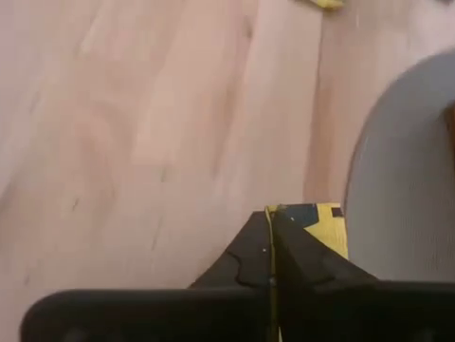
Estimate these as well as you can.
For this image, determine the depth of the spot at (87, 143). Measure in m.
around 0.155 m
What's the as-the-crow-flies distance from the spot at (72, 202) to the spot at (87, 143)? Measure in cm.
around 3.0 cm
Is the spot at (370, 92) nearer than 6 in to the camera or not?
no
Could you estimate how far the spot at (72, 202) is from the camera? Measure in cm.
around 14.3 cm
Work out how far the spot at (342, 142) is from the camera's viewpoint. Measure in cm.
around 18.2 cm
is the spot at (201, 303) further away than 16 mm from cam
yes
